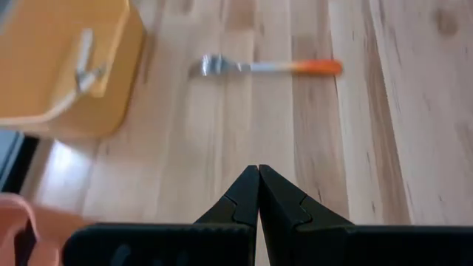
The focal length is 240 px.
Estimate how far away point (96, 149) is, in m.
0.284
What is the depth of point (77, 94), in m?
0.215
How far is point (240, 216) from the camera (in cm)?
6.1
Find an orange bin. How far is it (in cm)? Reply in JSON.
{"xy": [58, 66], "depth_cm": 33.4}
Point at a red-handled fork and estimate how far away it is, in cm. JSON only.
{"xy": [273, 66], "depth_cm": 26.9}
